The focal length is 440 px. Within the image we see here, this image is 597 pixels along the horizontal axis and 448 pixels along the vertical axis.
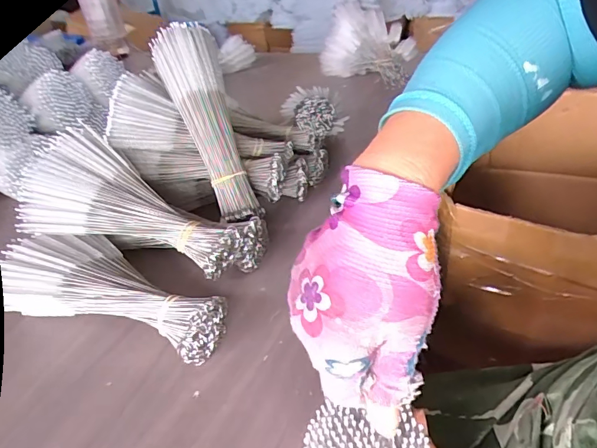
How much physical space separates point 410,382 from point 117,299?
0.258 m

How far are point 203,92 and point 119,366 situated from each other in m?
0.275

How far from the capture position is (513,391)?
36.5 cm

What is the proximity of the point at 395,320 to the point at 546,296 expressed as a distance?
362mm

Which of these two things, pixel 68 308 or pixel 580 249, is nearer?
pixel 68 308

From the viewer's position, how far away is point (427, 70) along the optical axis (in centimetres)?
25.5

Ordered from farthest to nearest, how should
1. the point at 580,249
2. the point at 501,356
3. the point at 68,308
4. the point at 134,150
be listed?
the point at 501,356 > the point at 134,150 > the point at 580,249 > the point at 68,308

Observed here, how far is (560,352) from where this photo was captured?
1.691 feet

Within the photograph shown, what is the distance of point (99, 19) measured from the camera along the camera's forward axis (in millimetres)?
1469

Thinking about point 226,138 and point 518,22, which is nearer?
point 518,22

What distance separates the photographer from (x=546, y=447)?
0.904ft

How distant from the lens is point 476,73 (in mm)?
241

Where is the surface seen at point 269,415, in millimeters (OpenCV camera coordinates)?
(-20, 135, 310)

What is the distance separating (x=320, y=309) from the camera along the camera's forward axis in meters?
0.222

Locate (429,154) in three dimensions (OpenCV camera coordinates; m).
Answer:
(0.065, -0.034, 0.218)

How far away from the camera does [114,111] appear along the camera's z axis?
461 mm

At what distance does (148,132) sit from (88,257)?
0.154 meters

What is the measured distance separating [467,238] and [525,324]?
0.130m

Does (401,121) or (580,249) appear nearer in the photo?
(401,121)

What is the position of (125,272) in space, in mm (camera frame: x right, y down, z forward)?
(-156, 44, 397)

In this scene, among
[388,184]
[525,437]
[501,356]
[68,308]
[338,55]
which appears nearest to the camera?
[388,184]

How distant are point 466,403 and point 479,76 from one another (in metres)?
0.267

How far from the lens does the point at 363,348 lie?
8.37 inches
